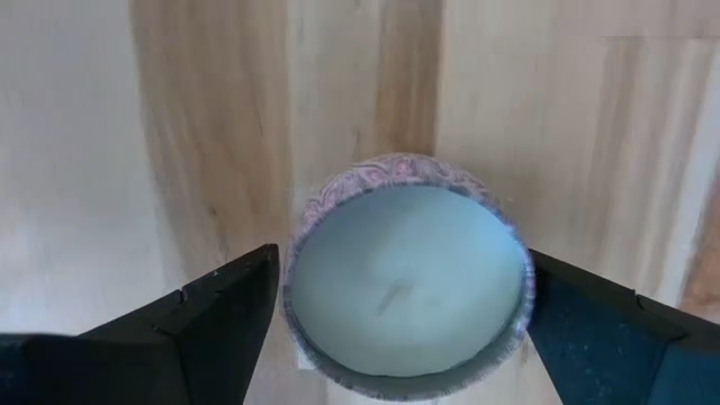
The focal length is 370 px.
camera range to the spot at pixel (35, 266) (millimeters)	123
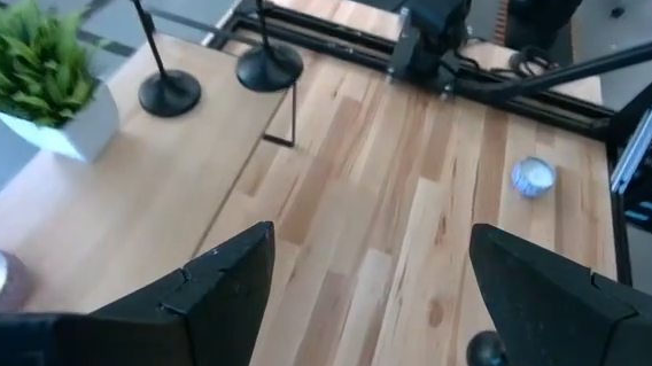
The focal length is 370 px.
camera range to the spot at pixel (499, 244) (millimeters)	88
